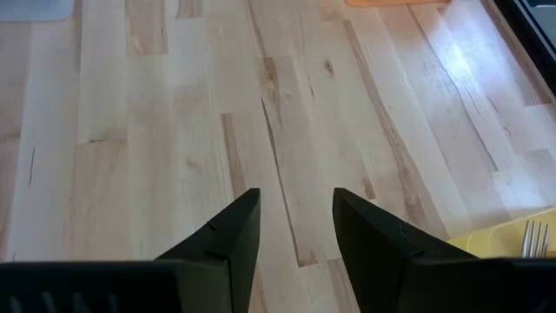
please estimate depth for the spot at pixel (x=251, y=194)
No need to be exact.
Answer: I'd say 10 centimeters.
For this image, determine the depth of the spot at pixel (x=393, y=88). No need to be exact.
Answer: It's 32 centimeters away.
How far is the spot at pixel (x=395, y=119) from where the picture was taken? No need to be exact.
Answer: About 31 centimeters.
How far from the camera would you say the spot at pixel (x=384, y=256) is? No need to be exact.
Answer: Somewhere near 7 centimeters.
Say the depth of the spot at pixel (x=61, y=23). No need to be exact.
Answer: About 30 centimeters from the camera.
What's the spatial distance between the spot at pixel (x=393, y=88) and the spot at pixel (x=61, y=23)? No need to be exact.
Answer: Roughly 37 centimeters.
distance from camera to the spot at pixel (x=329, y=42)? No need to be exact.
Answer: The depth is 33 centimeters.
